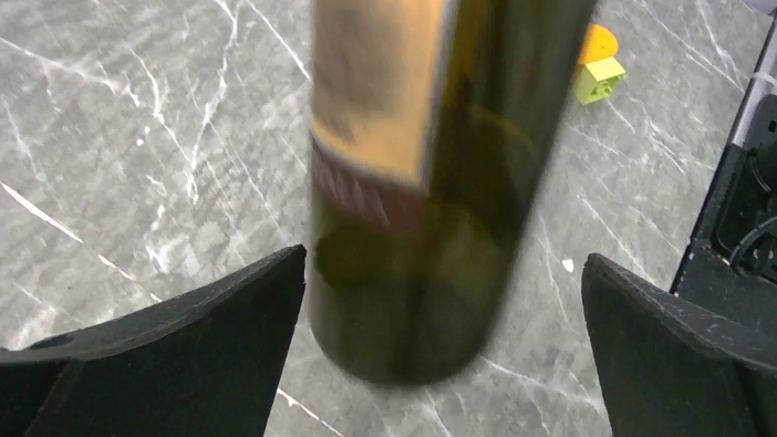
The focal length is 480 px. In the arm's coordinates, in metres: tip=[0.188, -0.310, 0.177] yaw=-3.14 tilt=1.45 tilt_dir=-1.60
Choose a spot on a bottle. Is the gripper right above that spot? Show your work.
Bottle: at (451, 13)
Going straight down, the gripper lands at: (441, 260)
Error right in the picture ≈ -0.011 m (as if seen from straight overhead; perspective puts the point's pixel right of the landing spot)
Error up in the picture ≈ 0.018 m
Picture right, in the arm's axes = (cos(yaw), sin(yaw)) = (cos(-3.14), sin(-3.14)) = (-1.000, -0.002)
Picture up, in the arm's axes = (-sin(yaw), cos(yaw)) = (0.002, -1.000)
Move = error right × picture right + error up × picture up = -0.011 × (-1.000, -0.002) + 0.018 × (0.002, -1.000) = (0.011, -0.018) m
Target = tip + move = (0.188, -0.310) + (0.011, -0.018) = (0.199, -0.328) m
Length of the move = √(0.011² + (-0.018)²) = 0.021 m
Lined up (within 0.02 m)? 0.021 ≥ 0.02, so no
